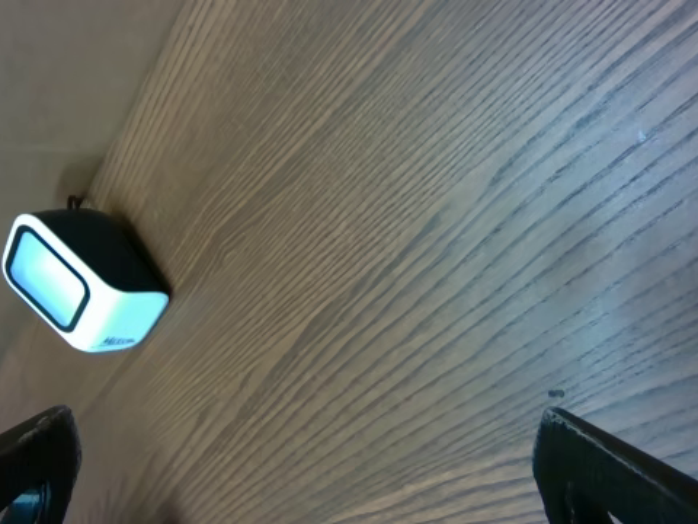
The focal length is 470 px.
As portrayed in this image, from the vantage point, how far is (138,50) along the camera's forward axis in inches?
14.50

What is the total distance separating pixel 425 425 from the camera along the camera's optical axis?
11.25 inches

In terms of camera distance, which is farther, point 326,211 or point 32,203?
point 32,203

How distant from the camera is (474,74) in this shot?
247 mm

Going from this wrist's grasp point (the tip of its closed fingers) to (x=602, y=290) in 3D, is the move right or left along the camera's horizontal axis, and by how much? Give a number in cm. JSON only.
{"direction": "right", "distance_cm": 12.5}

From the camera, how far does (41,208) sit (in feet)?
1.479

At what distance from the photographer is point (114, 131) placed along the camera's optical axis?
42.2cm

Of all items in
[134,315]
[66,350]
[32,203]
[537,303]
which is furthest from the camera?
[66,350]

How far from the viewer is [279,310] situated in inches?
13.31

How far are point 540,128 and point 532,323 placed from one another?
0.313ft

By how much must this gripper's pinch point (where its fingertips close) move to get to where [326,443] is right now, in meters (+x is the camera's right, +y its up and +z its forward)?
(-0.007, -0.092, 0.234)

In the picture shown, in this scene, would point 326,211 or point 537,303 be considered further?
point 326,211

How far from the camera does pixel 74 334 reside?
38.3 centimetres

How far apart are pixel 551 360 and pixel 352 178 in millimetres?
149

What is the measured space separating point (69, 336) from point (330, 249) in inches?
9.99

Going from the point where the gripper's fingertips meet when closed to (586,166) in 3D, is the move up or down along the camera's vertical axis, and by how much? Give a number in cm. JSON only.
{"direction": "up", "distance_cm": 7.8}

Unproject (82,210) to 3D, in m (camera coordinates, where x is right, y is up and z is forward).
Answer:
(-0.240, 0.046, 0.401)

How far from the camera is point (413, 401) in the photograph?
0.945ft

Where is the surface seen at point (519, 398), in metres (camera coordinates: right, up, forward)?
(0.088, -0.071, 0.255)

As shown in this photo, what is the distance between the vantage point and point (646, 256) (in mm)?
218

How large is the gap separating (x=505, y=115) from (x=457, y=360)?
0.132m

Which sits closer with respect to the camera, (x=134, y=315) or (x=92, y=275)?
(x=92, y=275)

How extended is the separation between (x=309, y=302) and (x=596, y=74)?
205 mm

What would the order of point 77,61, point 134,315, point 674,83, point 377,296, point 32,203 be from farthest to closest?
1. point 32,203
2. point 134,315
3. point 77,61
4. point 377,296
5. point 674,83

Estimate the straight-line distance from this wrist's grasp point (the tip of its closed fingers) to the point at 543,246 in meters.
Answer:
0.183

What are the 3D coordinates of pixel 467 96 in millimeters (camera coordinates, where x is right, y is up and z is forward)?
(60, 85, 250)

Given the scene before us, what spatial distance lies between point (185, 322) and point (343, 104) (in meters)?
0.232
